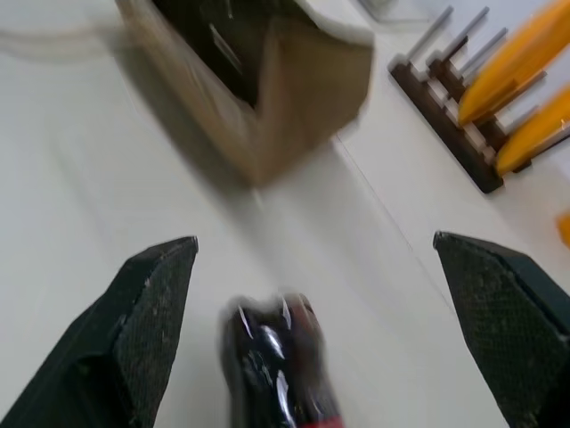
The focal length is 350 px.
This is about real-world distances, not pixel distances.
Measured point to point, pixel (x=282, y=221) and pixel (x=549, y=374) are 21.9 cm apart.
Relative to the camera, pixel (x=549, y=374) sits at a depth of 6.0 cm.
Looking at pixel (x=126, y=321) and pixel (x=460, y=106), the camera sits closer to pixel (x=126, y=321).
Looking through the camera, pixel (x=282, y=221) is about 27.4 cm away.
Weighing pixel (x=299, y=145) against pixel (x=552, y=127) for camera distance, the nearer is pixel (x=299, y=145).
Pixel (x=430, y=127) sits 45.8 cm from the camera.
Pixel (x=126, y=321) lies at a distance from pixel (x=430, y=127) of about 47.5 cm.
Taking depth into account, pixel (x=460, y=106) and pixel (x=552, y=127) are 9.4 cm apart.
